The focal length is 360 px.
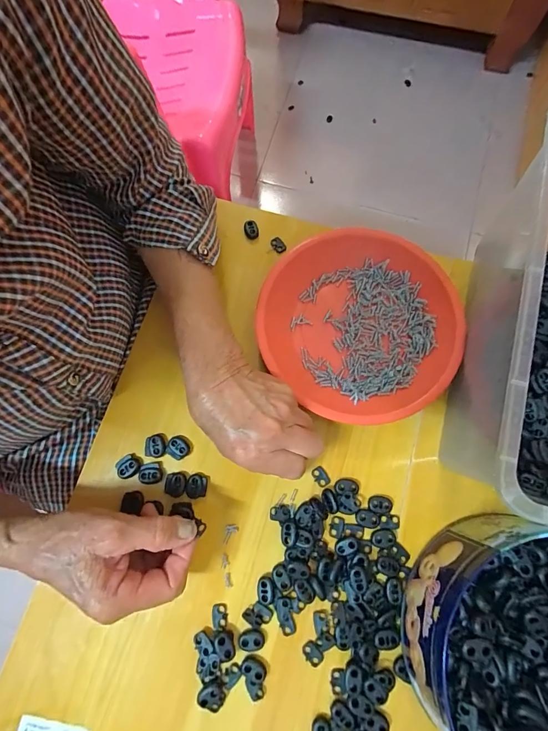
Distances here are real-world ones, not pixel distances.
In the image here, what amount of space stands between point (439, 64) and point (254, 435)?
1.250 metres

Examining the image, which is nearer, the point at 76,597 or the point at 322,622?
the point at 76,597

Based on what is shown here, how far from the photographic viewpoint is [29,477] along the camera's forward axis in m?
0.366

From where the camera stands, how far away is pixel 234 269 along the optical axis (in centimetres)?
39.6

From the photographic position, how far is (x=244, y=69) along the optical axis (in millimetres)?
698

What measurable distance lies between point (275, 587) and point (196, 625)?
7.6 cm

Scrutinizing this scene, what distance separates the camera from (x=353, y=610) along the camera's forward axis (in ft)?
0.984

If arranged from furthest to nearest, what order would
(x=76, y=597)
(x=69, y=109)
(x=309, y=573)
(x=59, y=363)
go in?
1. (x=309, y=573)
2. (x=59, y=363)
3. (x=76, y=597)
4. (x=69, y=109)

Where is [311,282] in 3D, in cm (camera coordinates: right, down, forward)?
(3.9, -8.7, 37.4)

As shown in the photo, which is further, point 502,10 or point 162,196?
point 502,10

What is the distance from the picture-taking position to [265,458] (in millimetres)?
278

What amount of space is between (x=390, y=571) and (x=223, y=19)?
94.0 cm

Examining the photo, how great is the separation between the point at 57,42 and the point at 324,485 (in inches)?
13.85

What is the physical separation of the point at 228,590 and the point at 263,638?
0.154ft

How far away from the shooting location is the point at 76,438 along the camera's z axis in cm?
37.3

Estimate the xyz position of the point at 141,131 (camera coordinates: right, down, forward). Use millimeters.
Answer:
(-98, -172, 263)

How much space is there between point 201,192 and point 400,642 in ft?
1.390

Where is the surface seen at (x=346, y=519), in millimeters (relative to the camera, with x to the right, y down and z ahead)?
(66, 140, 322)

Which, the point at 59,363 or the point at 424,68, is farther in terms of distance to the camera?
the point at 424,68

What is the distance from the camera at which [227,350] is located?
0.307m

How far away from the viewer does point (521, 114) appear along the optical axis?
101.6 centimetres

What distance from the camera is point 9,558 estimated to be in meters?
0.250

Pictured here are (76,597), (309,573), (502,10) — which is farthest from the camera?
(502,10)
